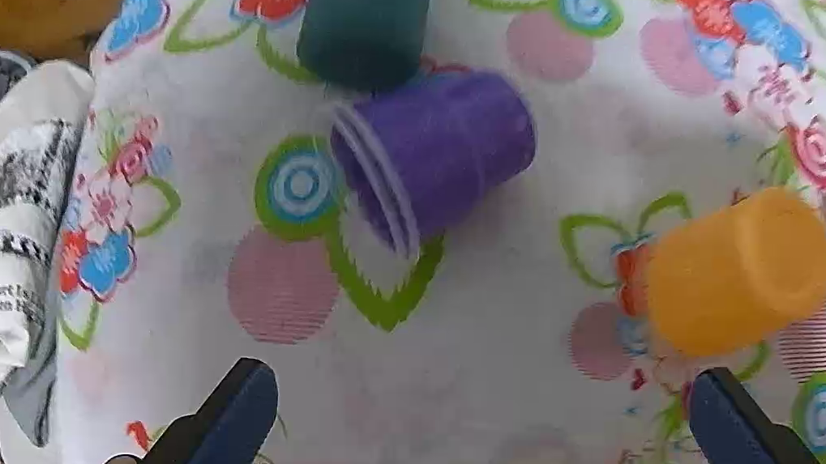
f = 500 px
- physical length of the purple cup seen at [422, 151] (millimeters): 88
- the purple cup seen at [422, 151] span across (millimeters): 57
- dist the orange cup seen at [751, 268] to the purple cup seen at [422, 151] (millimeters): 128
